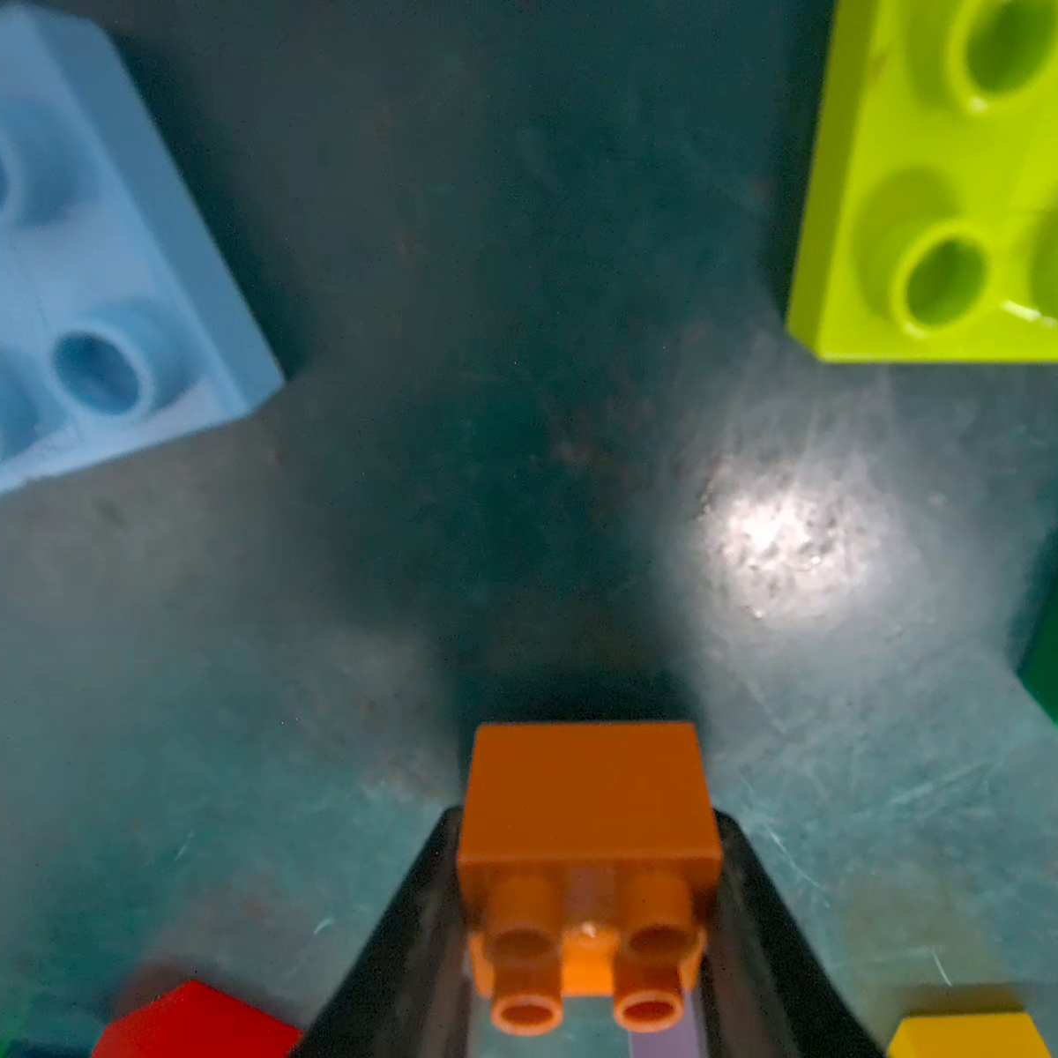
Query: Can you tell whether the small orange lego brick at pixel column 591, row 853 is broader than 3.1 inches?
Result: nope
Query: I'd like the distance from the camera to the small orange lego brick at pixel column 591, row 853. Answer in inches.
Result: 3 inches
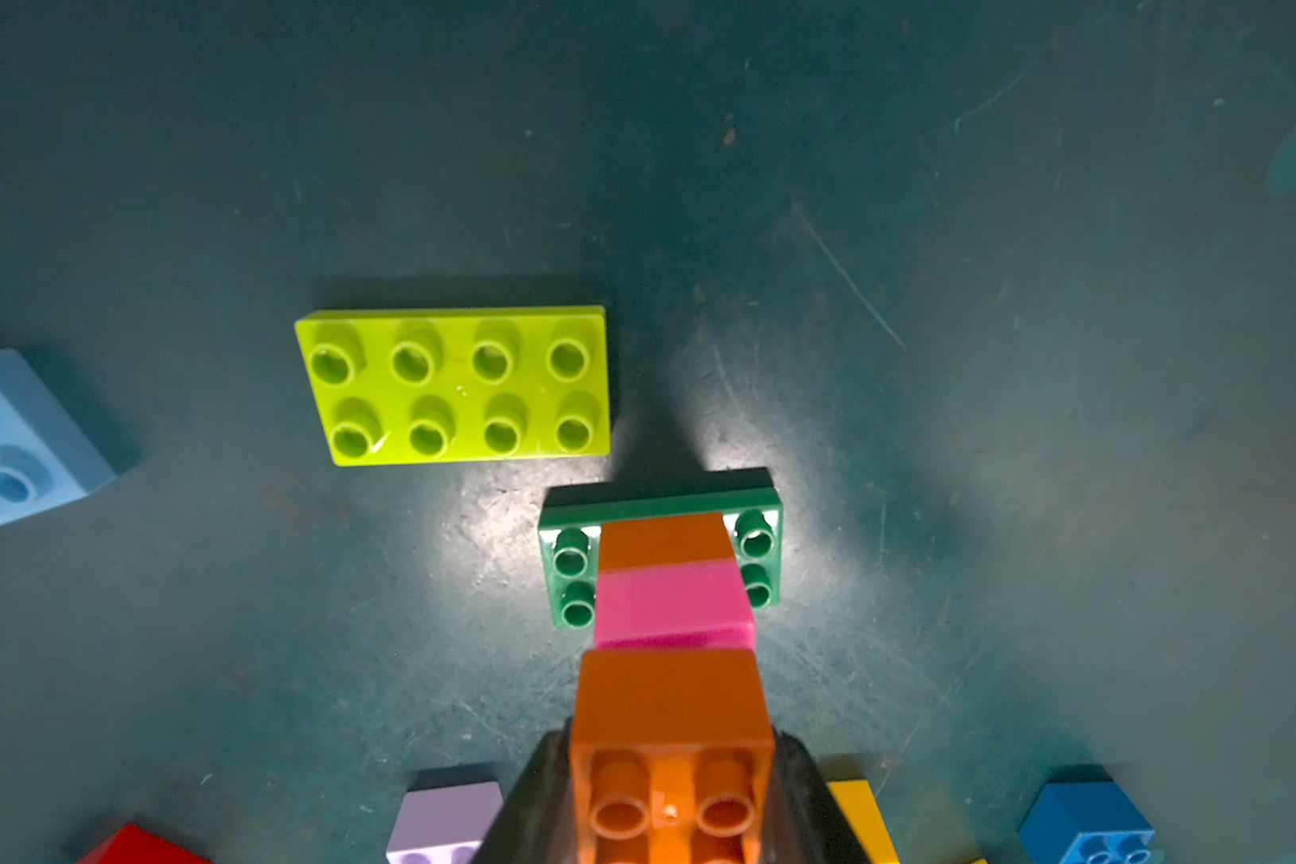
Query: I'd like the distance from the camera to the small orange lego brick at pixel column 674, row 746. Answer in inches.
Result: 3 inches
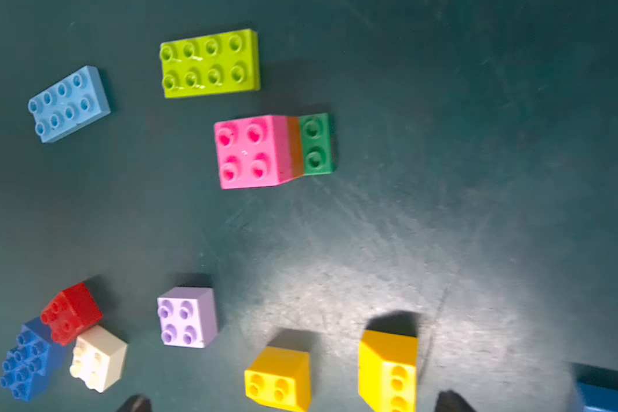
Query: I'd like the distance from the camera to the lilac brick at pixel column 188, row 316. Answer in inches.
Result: 10 inches
